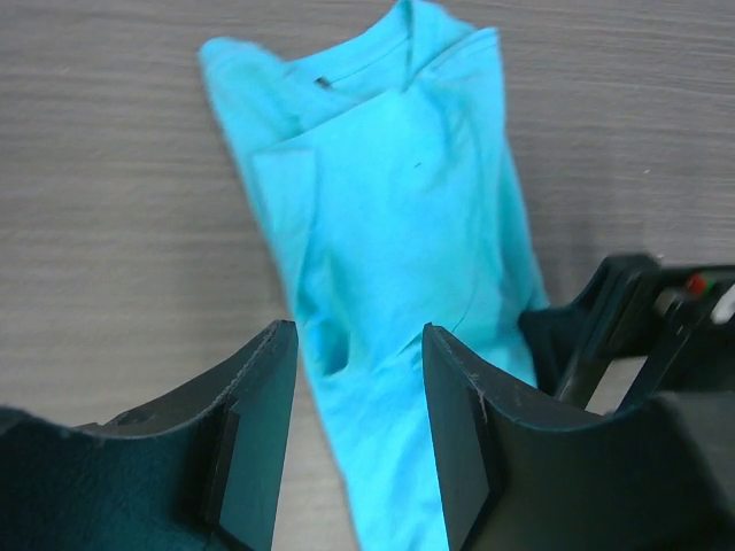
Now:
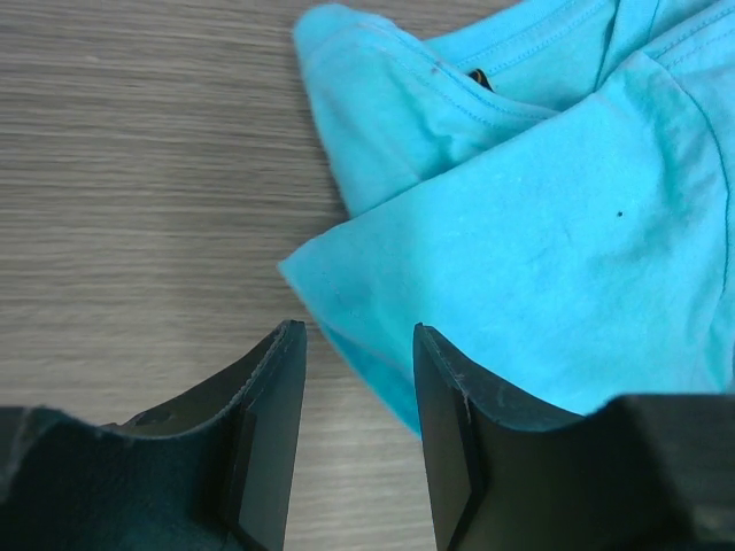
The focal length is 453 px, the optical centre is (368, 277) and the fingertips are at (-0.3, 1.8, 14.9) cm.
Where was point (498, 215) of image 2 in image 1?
[337, 162]
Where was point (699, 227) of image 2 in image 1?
[463, 169]
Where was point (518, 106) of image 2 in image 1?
[348, 98]
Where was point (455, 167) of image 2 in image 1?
[303, 131]
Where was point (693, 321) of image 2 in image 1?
[469, 233]
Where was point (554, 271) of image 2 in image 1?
[375, 198]
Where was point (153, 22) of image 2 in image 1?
[104, 50]
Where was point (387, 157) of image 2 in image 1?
[262, 127]
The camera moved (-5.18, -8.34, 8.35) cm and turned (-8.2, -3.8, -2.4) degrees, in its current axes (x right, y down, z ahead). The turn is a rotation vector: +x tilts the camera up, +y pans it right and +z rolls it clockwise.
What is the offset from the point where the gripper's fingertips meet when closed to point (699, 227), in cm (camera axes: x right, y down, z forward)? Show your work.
In image 1: (463, 169)
Lens distortion: small
Without the rotation = (463, 169) rotated by (8.2, 3.8, 2.4) degrees = (506, 100)
Shift in x = 506 - 699 = -193 px
Pixels from centre = 506 - 368 = 138 px
Depth = (focal length * move right - pixels from centre * move ahead) / shift = (453 * (-5.18) - 138 * 8.35) / (-193) = (-2346.54 - 1152.3) / (-193) = -3498.84 / (-193) = 18.1 cm
Right of the camera ~ 13.5 cm
Down from the camera ~ -2.0 cm
From the fingertips = (right, down, depth) - fingertips = (13.5, -2.0, 18.1) - (-0.3, 1.8, 14.9) = (13.8, -3.8, 3.2) cm
Between the fingers? no
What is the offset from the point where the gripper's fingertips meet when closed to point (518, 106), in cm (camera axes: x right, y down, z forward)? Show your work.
In image 1: (348, 98)
Lens distortion: small
Without the rotation = (348, 98) rotated by (8.2, 3.8, 2.4) degrees = (387, 18)
Shift in x = 387 - 518 = -131 px
Pixels from centre = 387 - 368 = 19 px
Depth = (focal length * move right - pixels from centre * move ahead) / shift = (453 * (-5.18) - 19 * 8.35) / (-131) = (-2346.54 - 158.65) / (-131) = -2505.19 / (-131) = 19.1 cm
Right of the camera ~ 6.4 cm
Down from the camera ~ -7.4 cm
From the fingertips = (right, down, depth) - fingertips = (6.4, -7.4, 19.1) - (-0.3, 1.8, 14.9) = (6.7, -9.2, 4.2) cm
Between the fingers? no
